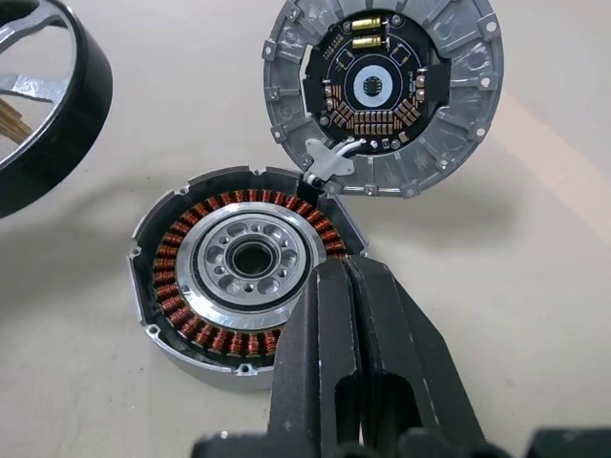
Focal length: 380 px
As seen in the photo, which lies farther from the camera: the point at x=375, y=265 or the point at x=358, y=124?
the point at x=358, y=124

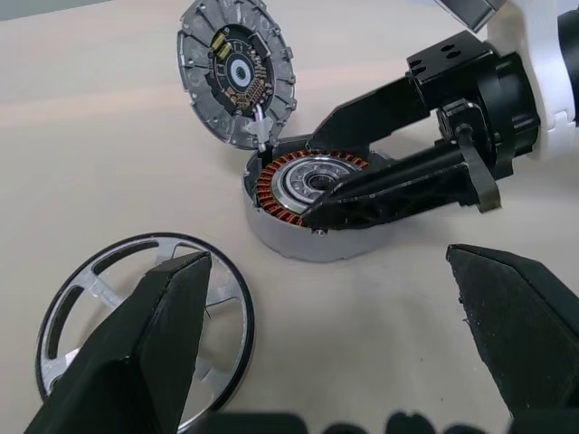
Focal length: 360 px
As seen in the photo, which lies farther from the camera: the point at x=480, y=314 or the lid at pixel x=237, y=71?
the lid at pixel x=237, y=71

